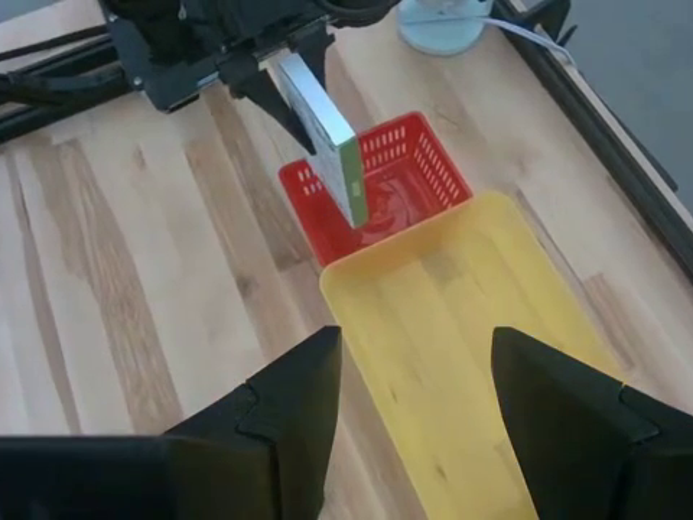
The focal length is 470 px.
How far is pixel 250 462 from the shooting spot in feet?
0.17

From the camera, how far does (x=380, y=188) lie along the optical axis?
0.50m

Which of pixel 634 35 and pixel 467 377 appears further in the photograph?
pixel 634 35

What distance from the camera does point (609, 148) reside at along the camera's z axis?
0.48 m

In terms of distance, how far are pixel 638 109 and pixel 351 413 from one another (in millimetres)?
1568

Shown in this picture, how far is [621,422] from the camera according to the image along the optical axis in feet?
0.20

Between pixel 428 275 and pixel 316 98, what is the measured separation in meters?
0.22

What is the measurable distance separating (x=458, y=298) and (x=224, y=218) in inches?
10.05

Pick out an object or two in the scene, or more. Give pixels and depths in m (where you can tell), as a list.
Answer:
- small red plastic mesh basket (409,174)
- shallow translucent yellow plastic tray (459,332): 0.439 m

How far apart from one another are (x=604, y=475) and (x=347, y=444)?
14.91 inches

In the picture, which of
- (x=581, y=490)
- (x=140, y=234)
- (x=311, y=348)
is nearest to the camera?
(x=581, y=490)

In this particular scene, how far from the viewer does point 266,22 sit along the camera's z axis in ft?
0.97

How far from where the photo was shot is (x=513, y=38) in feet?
1.78

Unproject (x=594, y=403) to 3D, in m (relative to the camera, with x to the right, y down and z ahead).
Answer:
(0.036, 0.021, 0.066)

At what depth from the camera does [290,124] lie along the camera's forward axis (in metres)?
0.35

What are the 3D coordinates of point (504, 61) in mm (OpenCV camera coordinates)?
(186, -233, 540)

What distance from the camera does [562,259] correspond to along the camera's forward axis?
454 millimetres

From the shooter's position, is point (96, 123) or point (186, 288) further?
point (96, 123)
